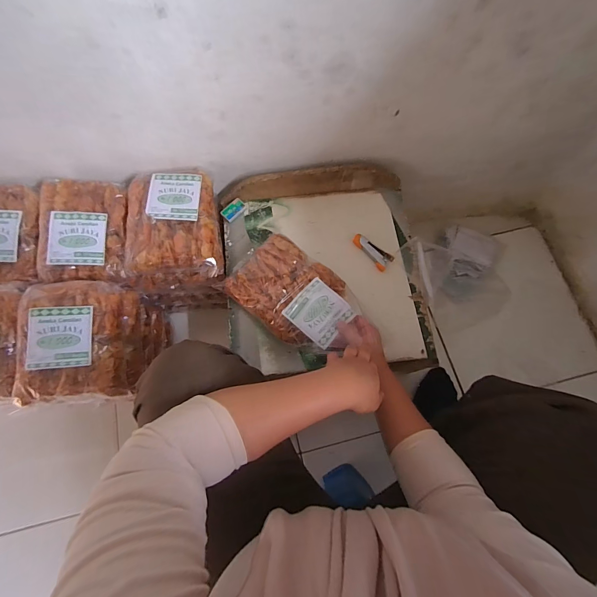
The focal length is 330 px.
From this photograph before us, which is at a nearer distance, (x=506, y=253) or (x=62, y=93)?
(x=62, y=93)

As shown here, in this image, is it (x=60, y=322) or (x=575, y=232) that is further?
(x=575, y=232)

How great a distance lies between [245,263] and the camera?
2.069ft

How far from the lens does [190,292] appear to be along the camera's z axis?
71.7 centimetres

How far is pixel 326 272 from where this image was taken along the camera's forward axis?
0.618 meters

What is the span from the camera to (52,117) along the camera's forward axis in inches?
20.90

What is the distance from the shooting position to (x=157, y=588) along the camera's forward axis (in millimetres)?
205

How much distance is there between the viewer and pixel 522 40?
1.562 feet

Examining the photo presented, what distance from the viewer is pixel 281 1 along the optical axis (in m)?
0.404

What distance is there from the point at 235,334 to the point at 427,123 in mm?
549

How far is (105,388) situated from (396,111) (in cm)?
68.7

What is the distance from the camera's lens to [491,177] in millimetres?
797

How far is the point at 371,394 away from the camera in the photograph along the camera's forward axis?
1.334 ft

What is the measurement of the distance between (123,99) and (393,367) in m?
0.659

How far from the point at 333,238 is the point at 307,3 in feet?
1.238

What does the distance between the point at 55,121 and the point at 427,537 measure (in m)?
0.757

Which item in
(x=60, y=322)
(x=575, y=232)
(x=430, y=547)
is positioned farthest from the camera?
(x=575, y=232)

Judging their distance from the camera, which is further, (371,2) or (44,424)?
(44,424)

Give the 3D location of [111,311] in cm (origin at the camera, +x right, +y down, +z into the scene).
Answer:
(-32.4, 2.3, 56.4)

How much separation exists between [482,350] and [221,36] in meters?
0.776

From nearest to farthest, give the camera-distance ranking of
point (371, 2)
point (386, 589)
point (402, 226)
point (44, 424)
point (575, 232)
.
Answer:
point (386, 589) < point (371, 2) < point (402, 226) < point (575, 232) < point (44, 424)

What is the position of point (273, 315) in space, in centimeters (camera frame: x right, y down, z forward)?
(-4.6, 3.1, 60.1)

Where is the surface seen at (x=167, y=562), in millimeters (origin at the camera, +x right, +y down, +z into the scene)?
(-87, 176, 217)
